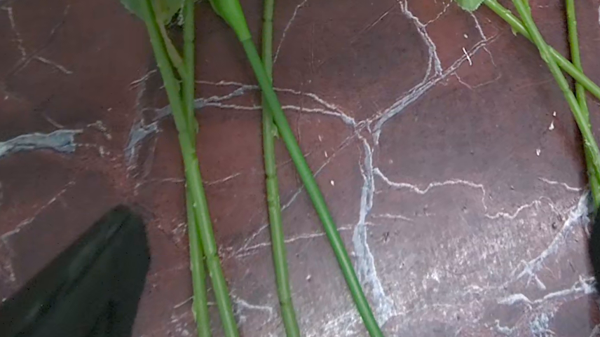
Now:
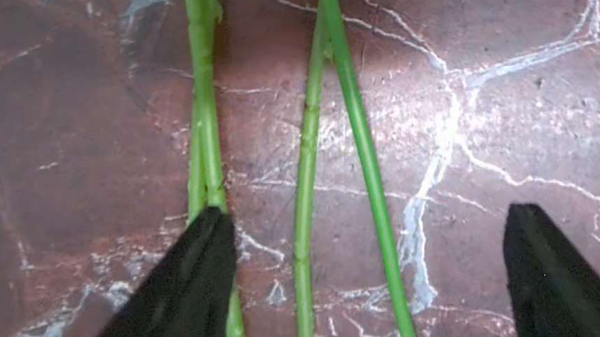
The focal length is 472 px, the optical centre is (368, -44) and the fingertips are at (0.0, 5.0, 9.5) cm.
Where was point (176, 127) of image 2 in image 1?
[174, 224]
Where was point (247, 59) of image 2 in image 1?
[220, 154]
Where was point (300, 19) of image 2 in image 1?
[251, 116]
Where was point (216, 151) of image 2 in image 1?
[209, 226]
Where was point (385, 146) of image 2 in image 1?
[328, 191]
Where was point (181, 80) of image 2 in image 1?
[174, 185]
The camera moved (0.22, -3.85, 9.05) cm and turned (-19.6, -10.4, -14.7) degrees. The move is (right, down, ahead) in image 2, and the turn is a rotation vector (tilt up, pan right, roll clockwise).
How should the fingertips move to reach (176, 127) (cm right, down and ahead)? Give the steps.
Same point in image 1: (174, 224)
Lens distortion: small
With the camera's turn undone = (174, 224) rotated by (19.6, 10.4, 14.7) degrees = (250, -6)
Shift in y = -6 - 127 = -133 px
Pixels from centre = -6 - (-44) = 38 px
Depth = (focal length × move down - pixels from centre × move ahead) / shift = (472 × (-3.85) - 38 × 9.05) / (-133) = (-1817.2 - 343.9) / (-133) = -2161.1 / (-133) = 16.2 cm
Right of the camera ≈ -6.6 cm
Down from the camera ≈ 5.5 cm
Offset = (right, down, depth) - fingertips = (-6.6, 5.5, 16.2) - (0.0, 5.0, 9.5) = (-6.6, 0.5, 6.7) cm
If I closed now, would that point be between the fingertips? no
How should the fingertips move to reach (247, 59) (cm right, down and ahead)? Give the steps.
Same point in image 1: (220, 154)
Lens distortion: small, but non-square pixels can throw off triangulation
Estimated depth ≈ 15.2 cm
Right of the camera ≈ -3.9 cm
Down from the camera ≈ 3.1 cm
Offset = (right, down, depth) - fingertips = (-3.9, 3.1, 15.2) - (0.0, 5.0, 9.5) = (-3.9, -1.9, 5.7) cm
If I closed now, would that point be between the fingertips? no
